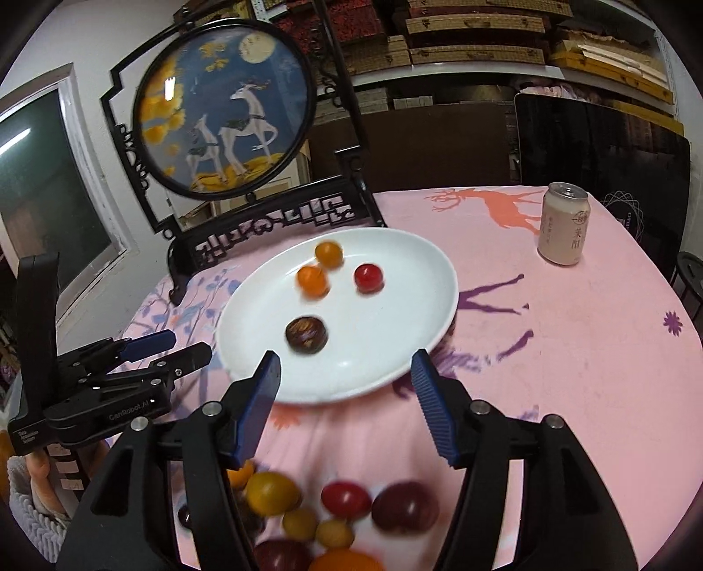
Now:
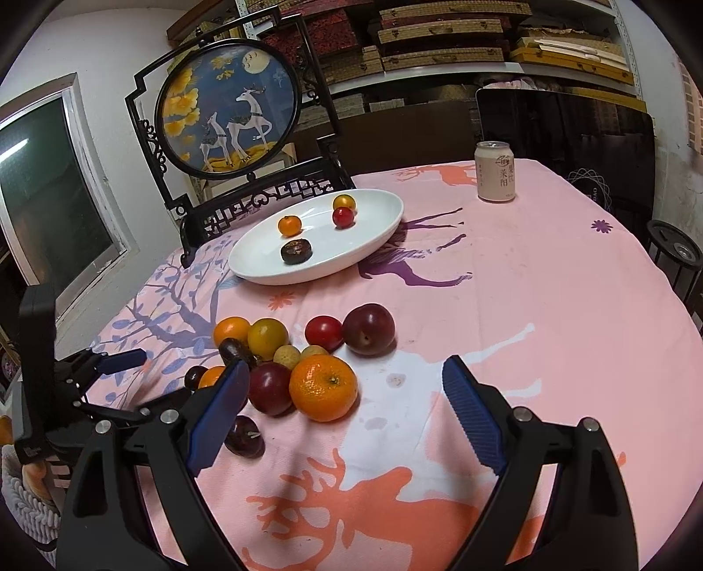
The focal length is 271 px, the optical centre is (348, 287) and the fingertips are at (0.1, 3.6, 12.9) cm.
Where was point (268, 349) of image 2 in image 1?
[273, 510]
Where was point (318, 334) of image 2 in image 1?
[339, 506]
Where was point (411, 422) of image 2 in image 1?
out of view
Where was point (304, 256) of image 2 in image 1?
[317, 347]
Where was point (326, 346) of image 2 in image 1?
[348, 519]
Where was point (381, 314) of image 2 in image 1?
[424, 501]
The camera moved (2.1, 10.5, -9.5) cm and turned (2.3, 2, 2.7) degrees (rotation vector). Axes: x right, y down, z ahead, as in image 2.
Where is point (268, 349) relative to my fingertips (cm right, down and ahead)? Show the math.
Same point in image 1: (273, 510)
Lens distortion: too large to triangulate
Depth ≈ 21.5 cm
Right of the camera ≈ -6.7 cm
Down from the camera ≈ 5.2 cm
Offset = (right, down, depth) - fingertips = (-6.7, 5.2, 21.5) - (0.1, 3.6, 12.9) = (-6.8, 1.6, 8.6) cm
Would closing now pinch that exact spot? no
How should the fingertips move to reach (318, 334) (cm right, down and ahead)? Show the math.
Same point in image 1: (339, 506)
Lens distortion: too large to triangulate
Depth ≈ 21.4 cm
Right of the camera = (x - centre x) × depth / focal length = (318 - 348) × 21.4 / 271 = -2.4 cm
Down from the camera = (y - centre y) × depth / focal length = (334 - 287) × 21.4 / 271 = 3.7 cm
Offset = (right, down, depth) - fingertips = (-2.4, 3.7, 21.4) - (0.1, 3.6, 12.9) = (-2.5, 0.1, 8.5) cm
Would closing now pinch that exact spot? no
